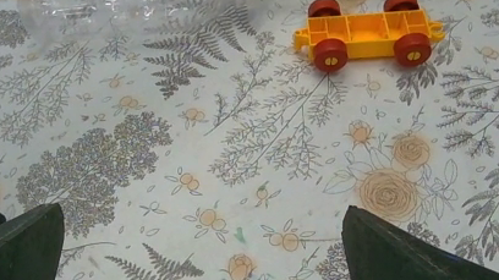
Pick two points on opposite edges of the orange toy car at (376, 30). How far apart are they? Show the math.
True size: about 12.2 cm
Edges: (293, 37), (442, 26)
Size in the image = sqrt((442 - 293)^2 + (37 - 26)^2) = 149 px
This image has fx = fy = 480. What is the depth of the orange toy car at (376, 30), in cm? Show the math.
Depth = focal length * true size / size in the image = 480 * 12.2 / 149 = 39.3 cm
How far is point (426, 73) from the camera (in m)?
0.387
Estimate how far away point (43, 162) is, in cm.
39.0
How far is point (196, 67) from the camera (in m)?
0.421
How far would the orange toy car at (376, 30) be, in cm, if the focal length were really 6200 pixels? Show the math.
Depth = focal length * true size / size in the image = 6200 * 12.2 / 149 = 507.7 cm
